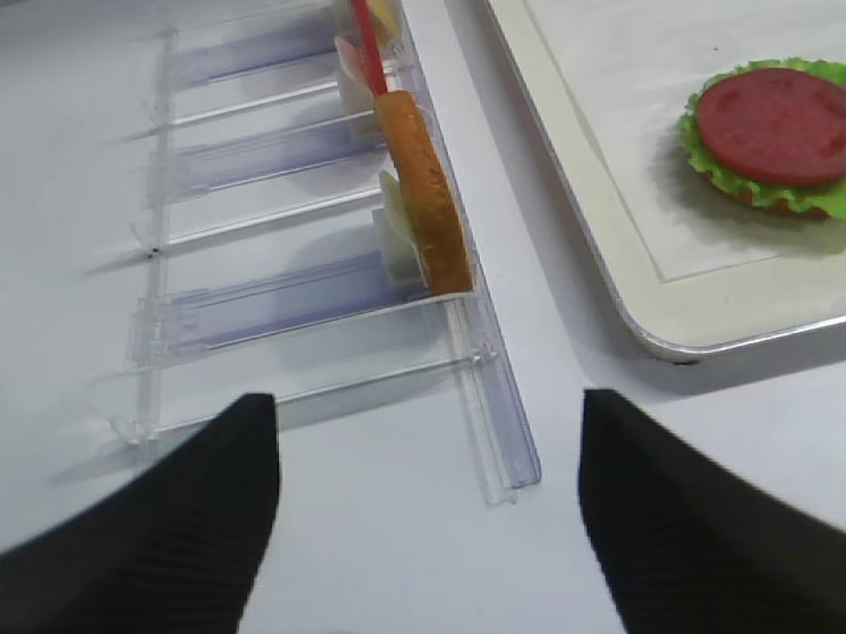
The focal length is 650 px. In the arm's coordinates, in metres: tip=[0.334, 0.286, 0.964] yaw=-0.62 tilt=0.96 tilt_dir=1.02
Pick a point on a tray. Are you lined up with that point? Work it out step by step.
Tray: pixel (621, 252)
Spot straight below the gripper: (467, 582)
Error right in the image ≈ 0.086 m
Error up in the image ≈ 0.153 m
Image right, in the arm's axes = (cos(yaw), sin(yaw)) = (cos(-0.62), sin(-0.62)) = (0.814, -0.581)
Image up, in the arm's axes = (-sin(yaw), cos(yaw)) = (0.581, 0.814)
Move = error right × image right + error up × image up = 0.086 × (0.814, -0.581) + 0.153 × (0.581, 0.814) = (0.159, 0.075) m
Target = tip + move = (0.334, 0.286) + (0.159, 0.075) = (0.493, 0.361) m
Distance to move = √(0.159² + 0.075²) = 0.176 m
Lined up (within 0.02 m)? 0.176 ≥ 0.02, so no
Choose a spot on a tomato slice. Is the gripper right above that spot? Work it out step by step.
Tomato slice: pixel (773, 126)
Spot straight below the gripper: (467, 582)
Error right in the image ≈ 0.165 m
Error up in the image ≈ 0.203 m
Image right, in the arm's axes = (cos(yaw), sin(yaw)) = (cos(-0.62), sin(-0.62)) = (0.814, -0.581)
Image up, in the arm's axes = (-sin(yaw), cos(yaw)) = (0.581, 0.814)
Move = error right × image right + error up × image up = 0.165 × (0.814, -0.581) + 0.203 × (0.581, 0.814) = (0.252, 0.069) m
Target = tip + move = (0.334, 0.286) + (0.252, 0.069) = (0.586, 0.355) m
Distance to move = √(0.252² + 0.069²) = 0.261 m
Lined up (within 0.02 m)? 0.261 ≥ 0.02, so no
